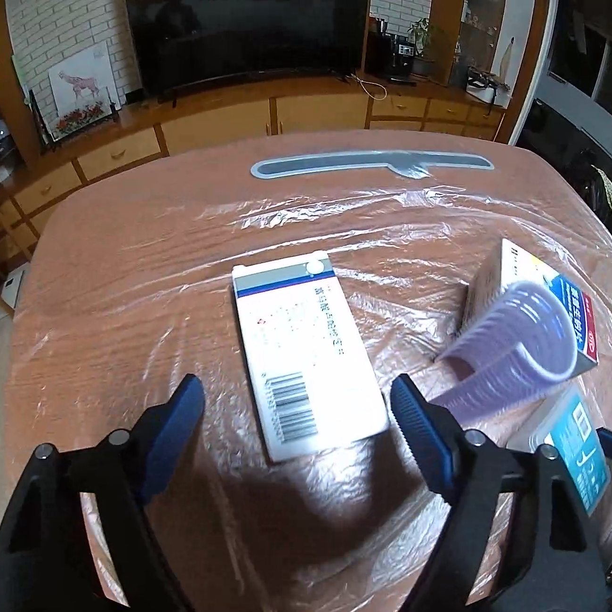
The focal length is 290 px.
Can I get the width of the flat white medicine box? Tell me briefly.
Around 52mm, I'd say.

Which sits in front relative to the camera, the round wooden table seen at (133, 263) or the grey strip? Tell me briefly.
Going with the round wooden table.

For this image, determine the depth of the flat white medicine box. Answer in a sentence.
It's about 122mm away.

